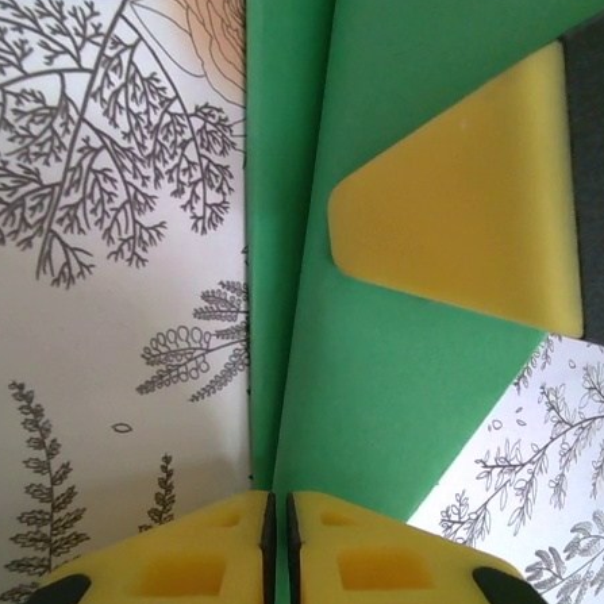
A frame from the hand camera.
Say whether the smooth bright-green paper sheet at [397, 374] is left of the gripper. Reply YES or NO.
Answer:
NO.
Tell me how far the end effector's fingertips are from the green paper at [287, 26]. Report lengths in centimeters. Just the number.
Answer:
9.0
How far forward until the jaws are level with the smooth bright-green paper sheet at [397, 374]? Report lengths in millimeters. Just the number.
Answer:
10
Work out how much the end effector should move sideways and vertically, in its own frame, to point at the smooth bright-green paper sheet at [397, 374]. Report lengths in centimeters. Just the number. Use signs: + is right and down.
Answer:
[2.0, -2.3]
